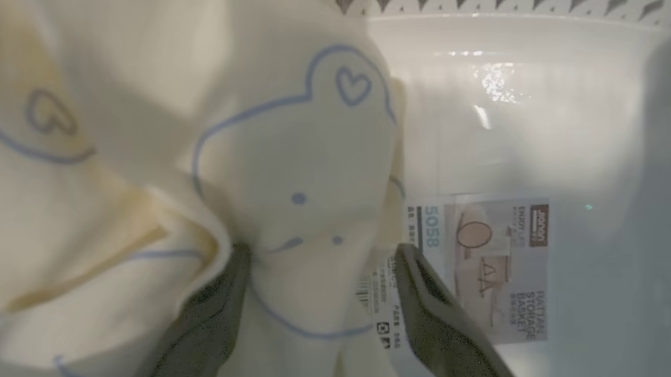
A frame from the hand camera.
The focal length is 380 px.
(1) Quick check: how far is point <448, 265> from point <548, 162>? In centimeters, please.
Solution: 5.4 centimeters
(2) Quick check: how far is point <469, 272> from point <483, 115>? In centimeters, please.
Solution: 6.1 centimeters
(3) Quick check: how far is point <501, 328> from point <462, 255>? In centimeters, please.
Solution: 3.5 centimeters
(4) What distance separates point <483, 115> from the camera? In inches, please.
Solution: 5.5 inches
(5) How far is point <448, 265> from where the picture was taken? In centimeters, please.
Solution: 14.7 centimeters
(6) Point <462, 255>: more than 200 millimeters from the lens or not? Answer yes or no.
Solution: no
